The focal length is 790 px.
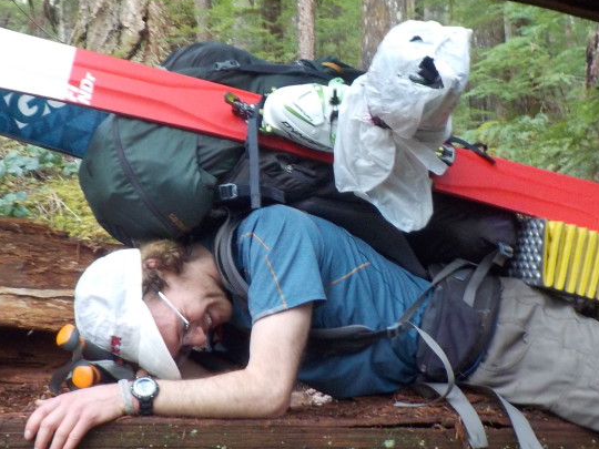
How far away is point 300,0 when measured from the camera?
11433mm

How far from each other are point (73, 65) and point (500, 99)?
982 centimetres

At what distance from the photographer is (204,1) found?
11.9 m

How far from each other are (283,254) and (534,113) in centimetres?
893

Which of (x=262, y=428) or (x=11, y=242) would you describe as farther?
(x=11, y=242)

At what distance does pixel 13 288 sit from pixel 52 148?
0.64 meters

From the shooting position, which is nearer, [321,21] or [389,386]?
[389,386]

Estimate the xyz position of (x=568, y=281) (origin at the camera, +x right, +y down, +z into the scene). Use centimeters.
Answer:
(106, 22, 312)

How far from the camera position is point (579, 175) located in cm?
471

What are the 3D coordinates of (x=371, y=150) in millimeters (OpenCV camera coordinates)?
(246, -256, 2700)

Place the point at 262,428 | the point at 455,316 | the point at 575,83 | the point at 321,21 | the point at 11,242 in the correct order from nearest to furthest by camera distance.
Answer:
the point at 262,428 < the point at 455,316 < the point at 11,242 < the point at 575,83 < the point at 321,21

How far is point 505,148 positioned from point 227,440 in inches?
231

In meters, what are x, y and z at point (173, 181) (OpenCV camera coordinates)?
(-0.45, -0.15, 2.79)

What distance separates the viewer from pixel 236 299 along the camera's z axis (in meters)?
3.02

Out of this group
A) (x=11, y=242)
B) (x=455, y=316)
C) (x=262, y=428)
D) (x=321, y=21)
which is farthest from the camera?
(x=321, y=21)

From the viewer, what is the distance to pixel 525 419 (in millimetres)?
2837

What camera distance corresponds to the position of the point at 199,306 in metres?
2.91

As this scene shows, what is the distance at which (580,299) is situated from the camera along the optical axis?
3.74 meters

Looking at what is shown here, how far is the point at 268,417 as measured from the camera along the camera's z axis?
101 inches

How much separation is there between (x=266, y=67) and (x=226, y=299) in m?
0.96

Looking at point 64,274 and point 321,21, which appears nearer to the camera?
point 64,274

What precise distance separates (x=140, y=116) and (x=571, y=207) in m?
1.82

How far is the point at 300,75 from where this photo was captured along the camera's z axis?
3.12 metres
